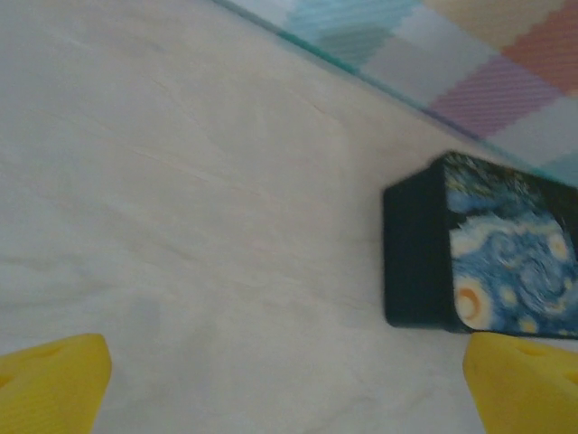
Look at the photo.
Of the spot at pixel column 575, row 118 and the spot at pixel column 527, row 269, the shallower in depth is the spot at pixel column 527, row 269.
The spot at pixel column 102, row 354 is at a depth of 0.091 m.
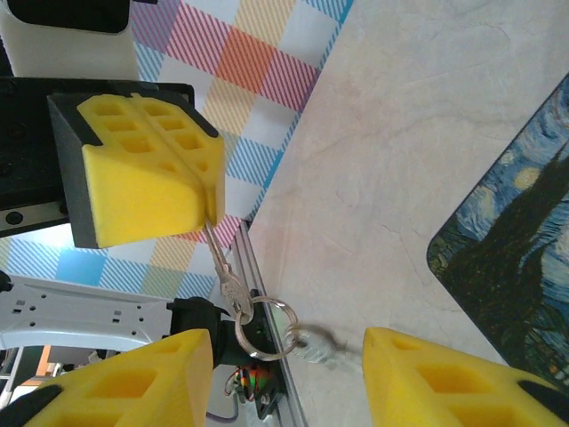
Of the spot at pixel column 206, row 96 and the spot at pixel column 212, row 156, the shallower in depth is the spot at pixel column 212, row 156.
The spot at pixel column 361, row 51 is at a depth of 0.500 m.
